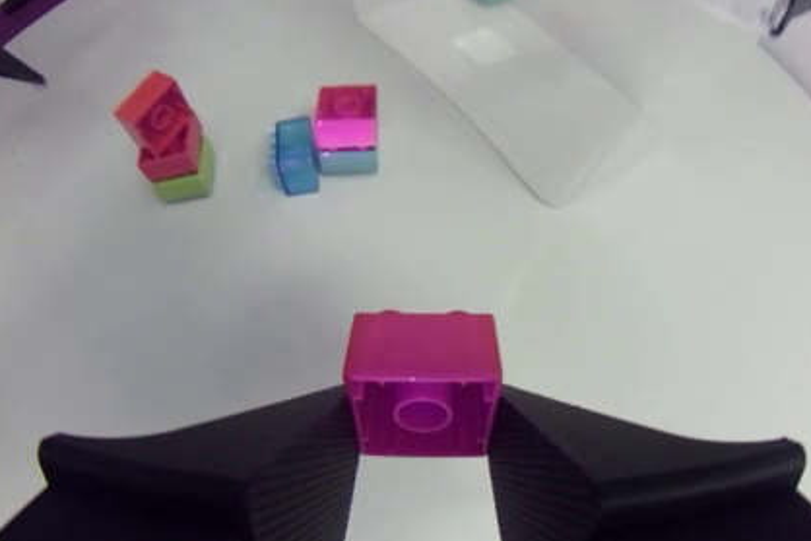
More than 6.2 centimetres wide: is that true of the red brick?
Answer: No
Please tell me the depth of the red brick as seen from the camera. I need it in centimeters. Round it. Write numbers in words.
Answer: Nine centimetres
